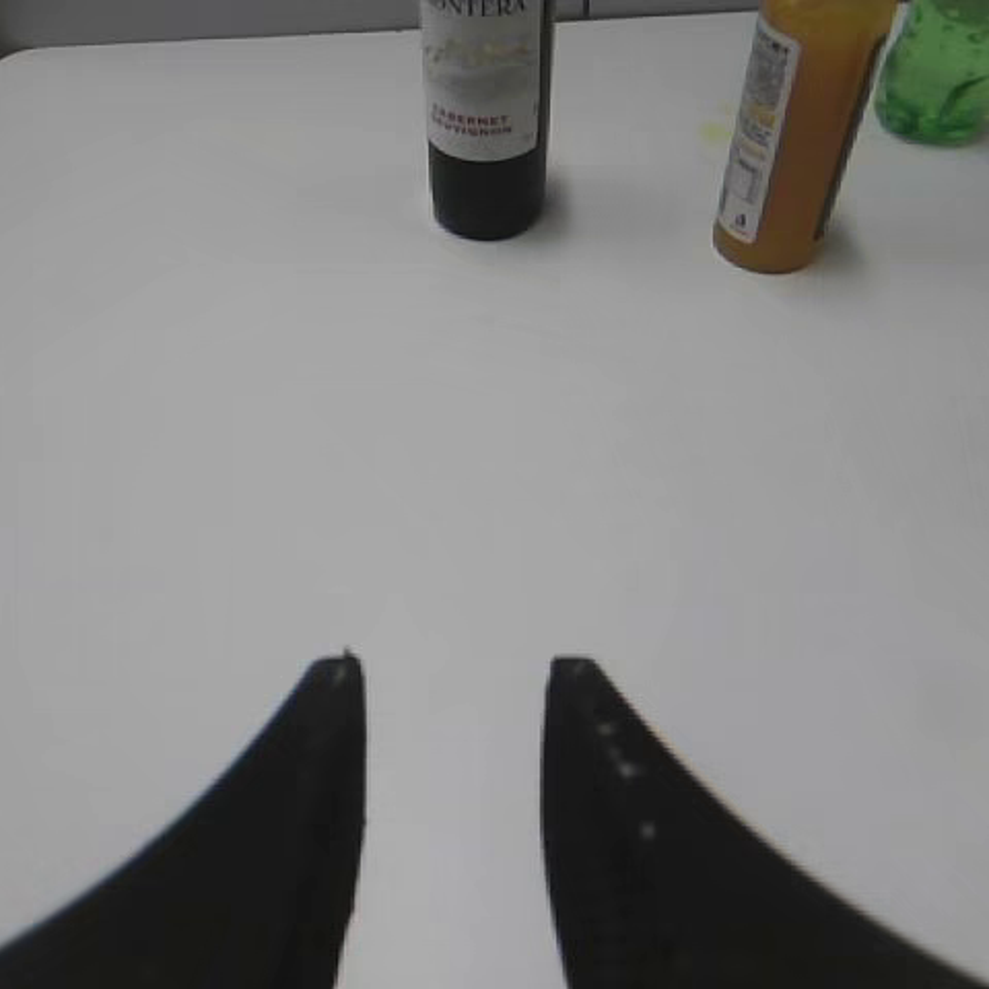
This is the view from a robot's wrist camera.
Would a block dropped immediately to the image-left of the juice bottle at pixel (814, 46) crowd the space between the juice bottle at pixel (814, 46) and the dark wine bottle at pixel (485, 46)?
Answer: yes
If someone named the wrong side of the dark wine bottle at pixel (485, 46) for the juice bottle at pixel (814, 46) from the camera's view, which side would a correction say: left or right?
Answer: right
